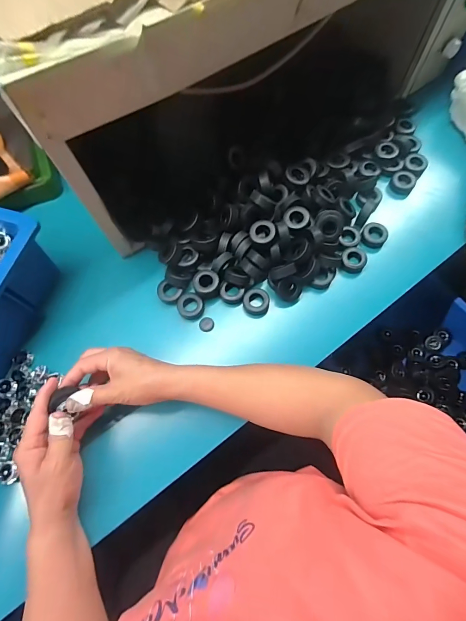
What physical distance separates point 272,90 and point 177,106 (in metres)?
0.155

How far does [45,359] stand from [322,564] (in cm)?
44.7

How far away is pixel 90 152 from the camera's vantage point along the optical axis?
49.1 centimetres

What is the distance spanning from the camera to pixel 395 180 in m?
0.560

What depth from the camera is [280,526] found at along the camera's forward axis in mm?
276

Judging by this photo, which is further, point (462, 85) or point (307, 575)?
point (462, 85)

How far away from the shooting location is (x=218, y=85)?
1.669 feet

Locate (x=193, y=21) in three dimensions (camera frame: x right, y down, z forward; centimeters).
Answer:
(-3.5, -26.0, 29.8)

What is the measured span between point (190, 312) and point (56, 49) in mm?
312

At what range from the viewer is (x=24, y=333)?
48.0cm

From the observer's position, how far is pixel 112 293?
0.548m

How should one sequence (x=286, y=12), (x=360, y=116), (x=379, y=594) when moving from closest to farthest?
(x=379, y=594) → (x=286, y=12) → (x=360, y=116)

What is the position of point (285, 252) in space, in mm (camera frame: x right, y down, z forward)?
(77, -85, 489)

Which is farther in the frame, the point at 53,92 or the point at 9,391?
the point at 9,391

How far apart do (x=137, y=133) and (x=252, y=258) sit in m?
0.268

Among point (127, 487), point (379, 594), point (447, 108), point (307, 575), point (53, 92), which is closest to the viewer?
point (379, 594)

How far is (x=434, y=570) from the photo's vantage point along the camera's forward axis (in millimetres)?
184

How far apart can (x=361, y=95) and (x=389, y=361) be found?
19.81 inches

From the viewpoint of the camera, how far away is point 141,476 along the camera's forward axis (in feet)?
1.416

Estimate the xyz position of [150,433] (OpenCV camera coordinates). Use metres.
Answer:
(-0.114, 0.169, 0.453)

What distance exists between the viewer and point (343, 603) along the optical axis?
0.645 feet

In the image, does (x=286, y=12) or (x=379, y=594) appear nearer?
(x=379, y=594)

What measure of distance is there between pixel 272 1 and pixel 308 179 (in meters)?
0.220
